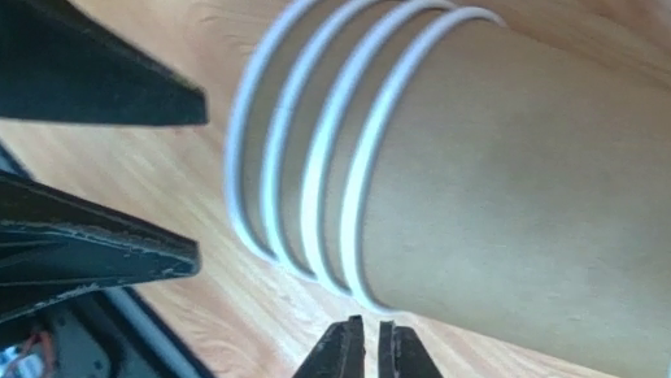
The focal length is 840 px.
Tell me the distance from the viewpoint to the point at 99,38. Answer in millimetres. roughly 211 mm
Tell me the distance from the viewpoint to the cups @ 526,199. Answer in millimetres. roughly 184 mm
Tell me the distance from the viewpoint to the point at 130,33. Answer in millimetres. roughly 405 mm
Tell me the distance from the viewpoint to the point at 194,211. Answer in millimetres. roughly 407 mm
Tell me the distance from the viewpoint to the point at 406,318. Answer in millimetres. roughly 323 mm
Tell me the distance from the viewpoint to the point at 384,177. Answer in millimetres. roughly 197 mm
